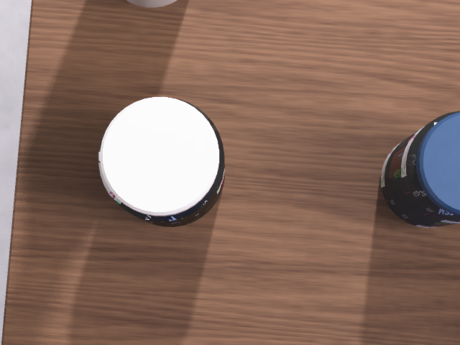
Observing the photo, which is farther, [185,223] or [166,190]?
[185,223]

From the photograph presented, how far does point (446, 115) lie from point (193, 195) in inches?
6.91

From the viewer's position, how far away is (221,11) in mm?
764

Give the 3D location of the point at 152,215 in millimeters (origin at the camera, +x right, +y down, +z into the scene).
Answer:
(-52, 29, 636)

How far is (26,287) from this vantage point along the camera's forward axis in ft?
2.437

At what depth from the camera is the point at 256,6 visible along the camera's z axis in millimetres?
764

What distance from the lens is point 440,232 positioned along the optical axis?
74.7 cm

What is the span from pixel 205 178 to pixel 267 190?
137 millimetres

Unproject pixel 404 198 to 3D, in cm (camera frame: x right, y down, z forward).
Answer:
(12.3, 1.8, 67.2)

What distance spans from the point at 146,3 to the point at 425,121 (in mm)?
241

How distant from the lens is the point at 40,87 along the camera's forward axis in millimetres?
758

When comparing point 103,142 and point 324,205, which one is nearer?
point 103,142

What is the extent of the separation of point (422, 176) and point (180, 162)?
0.514ft

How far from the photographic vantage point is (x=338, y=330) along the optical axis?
74.0cm

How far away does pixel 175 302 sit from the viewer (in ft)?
2.435

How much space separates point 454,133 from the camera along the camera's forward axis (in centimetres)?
60.9

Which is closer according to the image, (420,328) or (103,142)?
(103,142)
